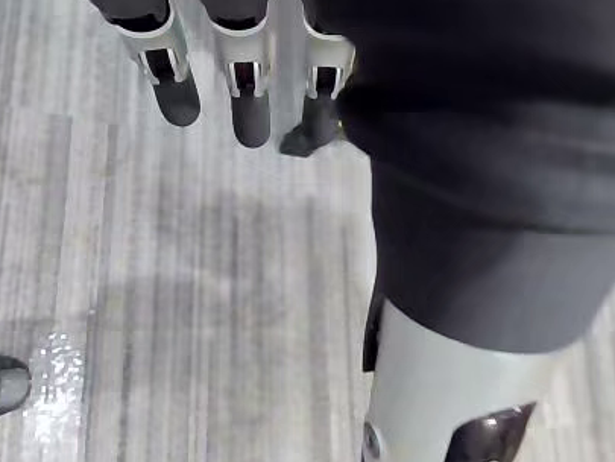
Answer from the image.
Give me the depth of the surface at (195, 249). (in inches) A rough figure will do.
It's about 25 in away.
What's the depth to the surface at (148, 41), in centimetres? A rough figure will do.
Roughly 12 cm from the viewpoint.
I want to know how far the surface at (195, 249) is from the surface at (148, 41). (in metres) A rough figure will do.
Roughly 0.52 m in a straight line.
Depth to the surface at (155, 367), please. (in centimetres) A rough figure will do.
Roughly 59 cm.
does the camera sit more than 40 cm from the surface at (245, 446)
Yes
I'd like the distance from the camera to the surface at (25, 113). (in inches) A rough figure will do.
Its depth is about 23 in.
